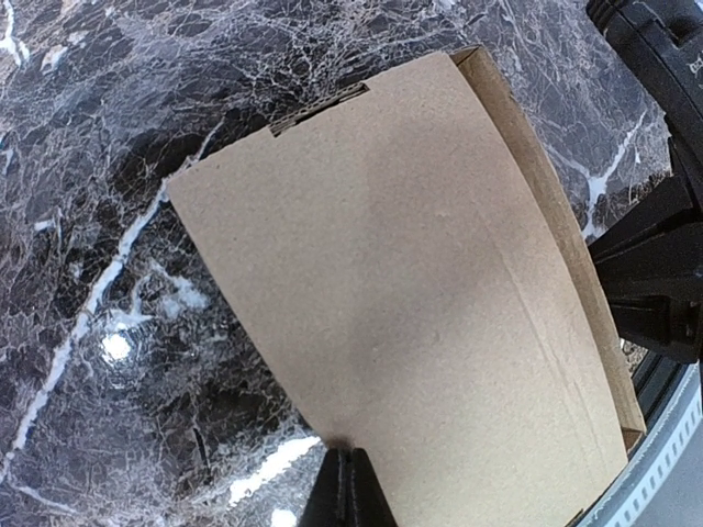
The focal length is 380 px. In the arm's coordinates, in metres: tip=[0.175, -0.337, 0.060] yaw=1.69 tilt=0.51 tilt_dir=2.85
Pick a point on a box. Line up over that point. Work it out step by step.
Box: pixel (387, 236)
Going straight down, the gripper lands at: (321, 407)
Gap right in the image ~ 0.010 m
Gap up in the image ~ 0.061 m
Image right, in the arm's axes = (cos(yaw), sin(yaw)) = (cos(1.69), sin(1.69)) = (-0.119, 0.993)
Image up, in the arm's axes = (-sin(yaw), cos(yaw)) = (-0.993, -0.119)
Move = gap right * image right + gap up * image up = 0.010 * (-0.119, 0.993) + 0.061 * (-0.993, -0.119) = (-0.062, 0.003) m
Target = tip + move = (0.175, -0.337) + (-0.062, 0.003) = (0.113, -0.334) m
Length of the move = sqrt((-0.062)**2 + 0.003**2) = 0.062 m
Lined up before moving (within 0.02 m)? 0.062 >= 0.02, so no
